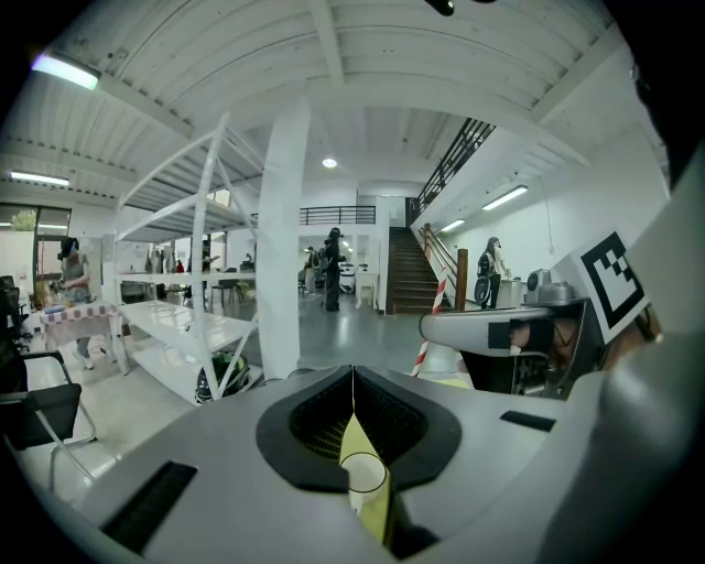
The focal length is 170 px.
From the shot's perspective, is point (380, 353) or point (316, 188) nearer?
point (380, 353)

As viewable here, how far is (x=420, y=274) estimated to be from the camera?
154.08 inches

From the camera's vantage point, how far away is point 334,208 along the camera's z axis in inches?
254.43

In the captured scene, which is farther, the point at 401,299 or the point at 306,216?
the point at 306,216

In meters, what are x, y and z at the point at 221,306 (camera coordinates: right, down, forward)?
(-2.798, 0.508, 3.129)

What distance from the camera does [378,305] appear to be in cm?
317.2

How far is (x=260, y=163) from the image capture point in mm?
1038

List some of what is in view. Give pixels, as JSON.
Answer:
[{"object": "cup", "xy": [366, 475]}]

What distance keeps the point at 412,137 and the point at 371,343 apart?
251.70 inches

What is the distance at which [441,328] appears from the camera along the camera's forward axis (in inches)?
5.00

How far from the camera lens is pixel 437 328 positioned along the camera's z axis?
0.129 metres

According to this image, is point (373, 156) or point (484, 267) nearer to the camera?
point (484, 267)

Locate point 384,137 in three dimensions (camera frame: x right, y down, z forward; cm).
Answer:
(119.1, -493.7, 448.1)

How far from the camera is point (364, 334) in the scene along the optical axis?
2.141 meters

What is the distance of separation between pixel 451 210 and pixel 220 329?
16.304 ft

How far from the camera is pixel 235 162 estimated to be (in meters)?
0.939

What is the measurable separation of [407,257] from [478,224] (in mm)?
2122

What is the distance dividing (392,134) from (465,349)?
6.670 meters
